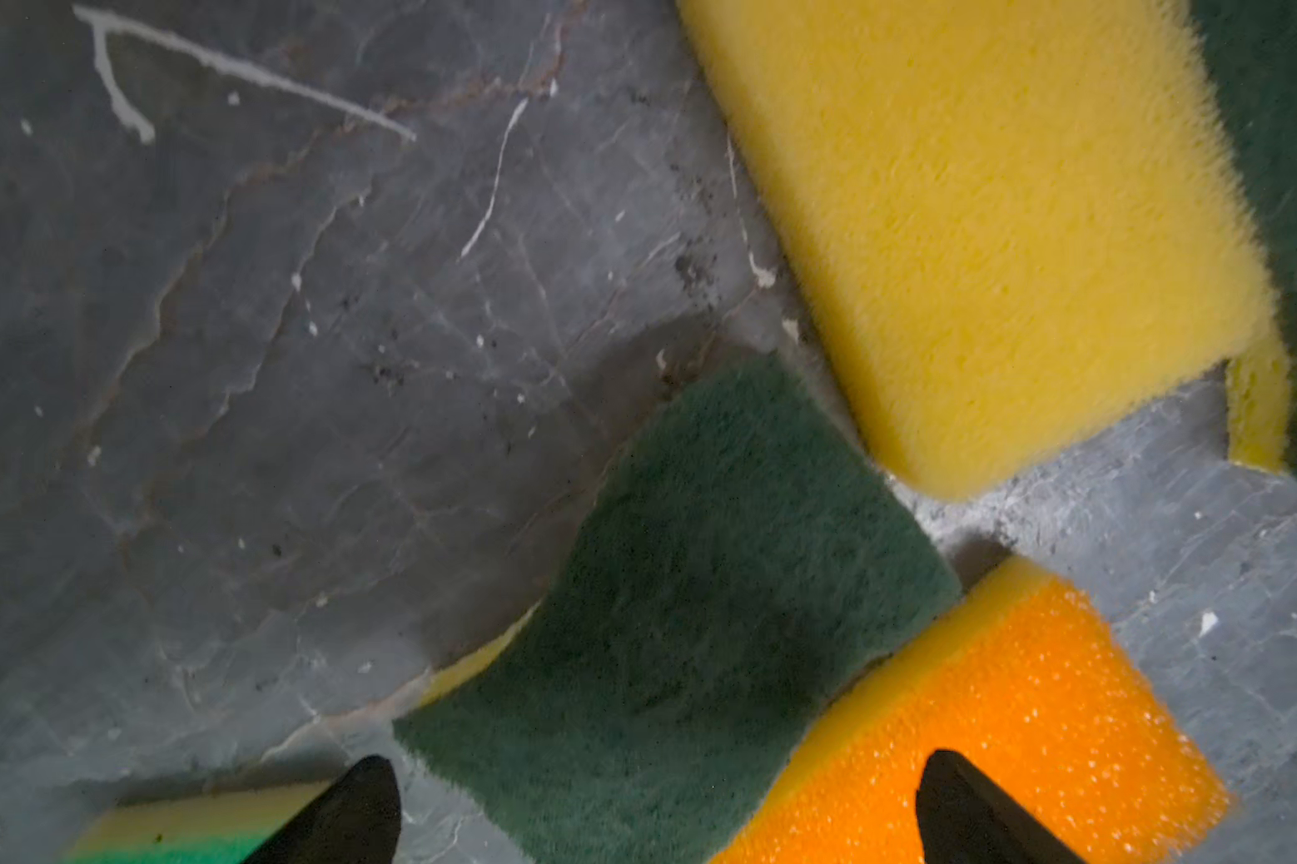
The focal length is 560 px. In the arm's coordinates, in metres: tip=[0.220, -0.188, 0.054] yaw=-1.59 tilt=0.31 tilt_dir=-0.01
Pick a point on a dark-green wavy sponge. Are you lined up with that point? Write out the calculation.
Dark-green wavy sponge: pixel (692, 622)
Going straight down, the gripper lands at: (655, 711)
Offset right in the image ≈ 0.008 m
Offset up in the image ≈ 0.019 m
Image right, in the arm's axes = (cos(yaw), sin(yaw)) = (cos(-1.59), sin(-1.59)) = (-0.019, -1.000)
Image up, in the arm's axes = (-sin(yaw), cos(yaw)) = (1.000, -0.019)
Move = offset right · image right + offset up · image up = 0.008 · (-0.019, -1.000) + 0.019 · (1.000, -0.019) = (0.019, -0.008) m
New position = tip + move = (0.220, -0.188) + (0.019, -0.008) = (0.239, -0.196) m
Distance to move = √(0.019² + (-0.008)²) = 0.021 m
Lined up (within 0.02 m)? 0.021 ≥ 0.02, so no
